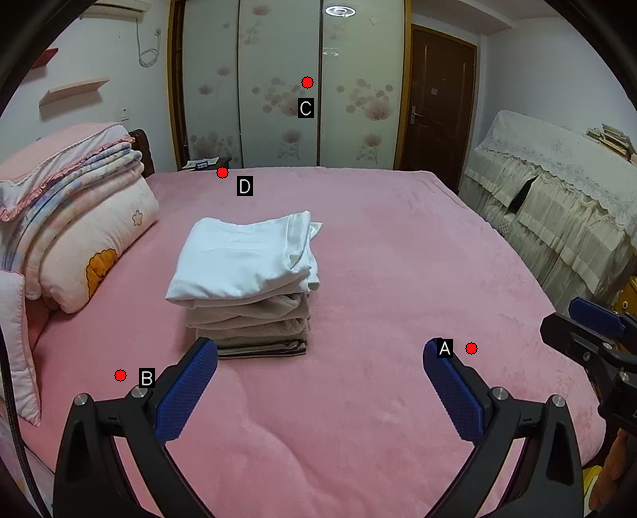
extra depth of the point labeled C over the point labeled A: 116 centimetres
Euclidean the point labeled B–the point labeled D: 137 centimetres
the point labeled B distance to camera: 38 centimetres
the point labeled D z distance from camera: 142 centimetres
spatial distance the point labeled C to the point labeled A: 214 centimetres
